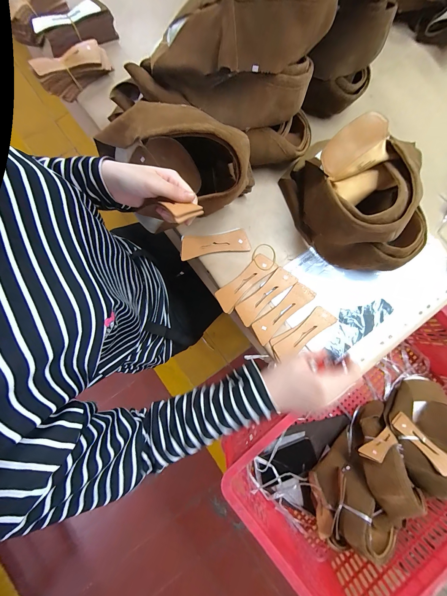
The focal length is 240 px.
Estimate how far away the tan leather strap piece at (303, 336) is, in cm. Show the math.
Edge pixels: (274, 356), (330, 313)
Actual size ~ 12.7 cm
Apparent size = sqrt((330 - 274)**2 + (356 - 313)**2) = 71 px
Distance = focal length * actual size / apparent size = 240 * 12.7 / 71 = 42.9 cm
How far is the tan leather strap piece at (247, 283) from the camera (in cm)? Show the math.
Edge pixels: (220, 306), (270, 258)
Actual size ~ 13.0 cm
Apparent size = sqrt((270 - 220)**2 + (306 - 258)**2) = 69 px
Distance = focal length * actual size / apparent size = 240 * 13.0 / 69 = 45.2 cm
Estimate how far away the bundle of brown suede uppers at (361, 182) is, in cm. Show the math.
Edge pixels: (368, 112), (368, 270)
Actual size ~ 26.5 cm
Apparent size = 270 - 112 = 158 px
Distance = focal length * actual size / apparent size = 240 * 26.5 / 158 = 40.3 cm
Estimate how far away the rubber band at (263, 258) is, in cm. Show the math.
Edge pixels: (264, 243), (264, 271)
Actual size ~ 5.2 cm
Apparent size = 271 - 243 = 28 px
Distance = focal length * actual size / apparent size = 240 * 5.2 / 28 = 44.6 cm
